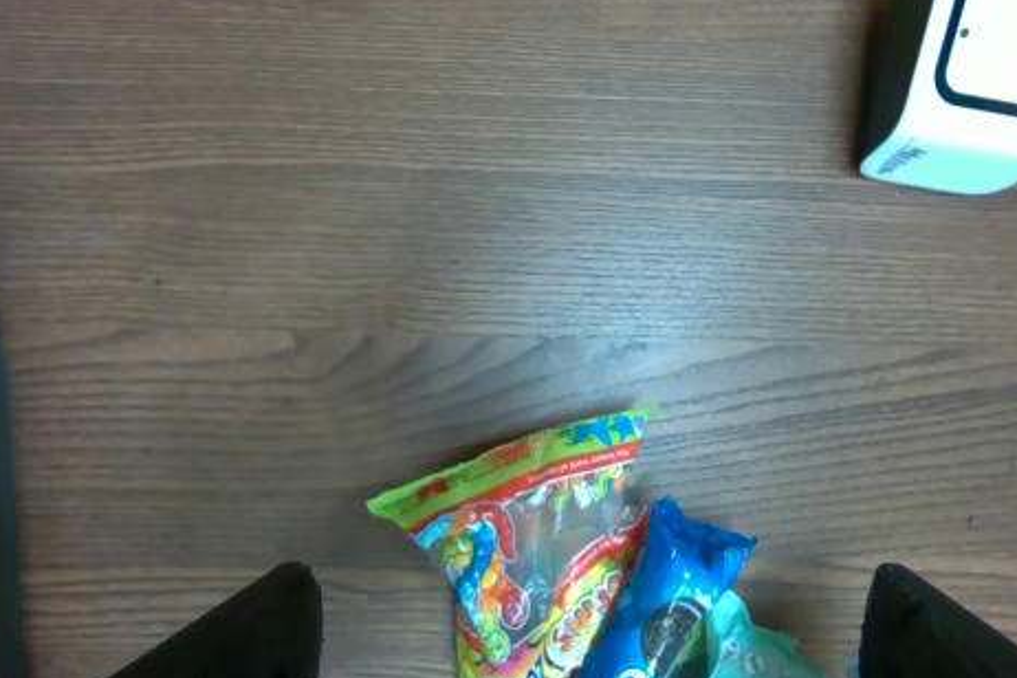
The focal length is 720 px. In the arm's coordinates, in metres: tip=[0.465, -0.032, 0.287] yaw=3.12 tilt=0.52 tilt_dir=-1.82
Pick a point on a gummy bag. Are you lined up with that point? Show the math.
Gummy bag: pixel (527, 522)
Going straight down, the gripper lands at: (508, 444)
Error right in the picture: about 0.008 m
Error up in the picture: about -0.034 m
Picture right, in the arm's axes = (cos(yaw), sin(yaw)) = (cos(3.12), sin(3.12)) = (-1.000, 0.022)
Picture up, in the arm's axes = (-sin(yaw), cos(yaw)) = (-0.022, -1.000)
Move = error right * picture right + error up * picture up = 0.008 * (-1.000, 0.022) + (-0.034) * (-0.022, -1.000) = (-0.007, 0.034) m
New position = tip + move = (0.465, -0.032) + (-0.007, 0.034) = (0.458, 0.002) m
Distance to move = sqrt((-0.007)^2 + 0.034^2) = 0.035 m
Lined up (within 0.02 m)? 0.035 >= 0.02, so no
